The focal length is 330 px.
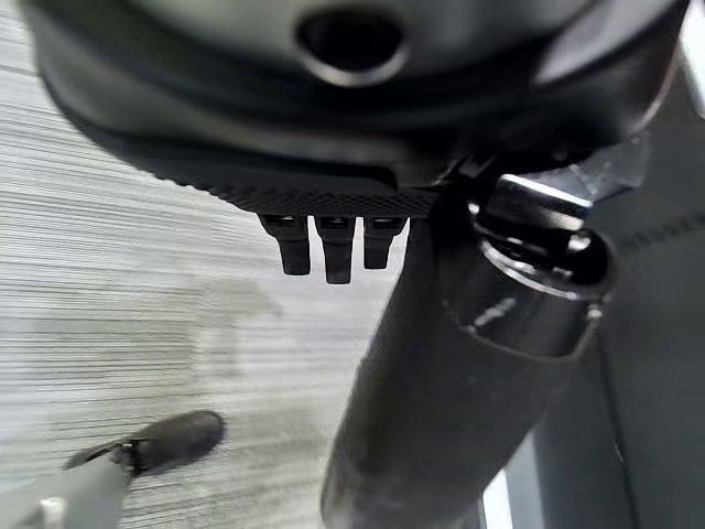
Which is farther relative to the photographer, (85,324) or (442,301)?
(85,324)

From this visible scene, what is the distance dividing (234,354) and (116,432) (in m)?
0.176

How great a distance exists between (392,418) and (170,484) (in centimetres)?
53.9

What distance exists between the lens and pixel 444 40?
4.2cm

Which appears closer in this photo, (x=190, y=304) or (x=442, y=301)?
(x=442, y=301)

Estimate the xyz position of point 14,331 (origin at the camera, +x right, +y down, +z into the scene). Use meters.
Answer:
(-0.466, 0.070, 0.433)

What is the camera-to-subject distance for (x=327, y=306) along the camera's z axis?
2.065 ft

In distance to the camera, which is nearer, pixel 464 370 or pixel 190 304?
pixel 464 370

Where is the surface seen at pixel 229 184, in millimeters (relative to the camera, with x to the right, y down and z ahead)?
(-29, -19, 69)

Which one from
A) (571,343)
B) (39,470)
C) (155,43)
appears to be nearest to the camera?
(155,43)

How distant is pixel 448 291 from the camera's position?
0.069 m

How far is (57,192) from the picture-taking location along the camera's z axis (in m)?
0.493

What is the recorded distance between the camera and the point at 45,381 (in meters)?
0.434

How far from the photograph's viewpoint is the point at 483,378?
0.070 meters

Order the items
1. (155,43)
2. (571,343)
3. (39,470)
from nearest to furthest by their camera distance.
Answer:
1. (155,43)
2. (571,343)
3. (39,470)

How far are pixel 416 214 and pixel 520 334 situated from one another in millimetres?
38

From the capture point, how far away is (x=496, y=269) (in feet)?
0.205

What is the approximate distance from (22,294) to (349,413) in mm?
575

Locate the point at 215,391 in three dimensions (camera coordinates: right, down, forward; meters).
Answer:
(-0.238, 0.176, 0.517)

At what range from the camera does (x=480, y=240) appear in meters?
0.065

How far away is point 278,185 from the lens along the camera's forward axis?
2.68 inches

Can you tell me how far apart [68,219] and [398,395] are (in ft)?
2.028

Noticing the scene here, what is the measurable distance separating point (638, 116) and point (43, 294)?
0.637 metres
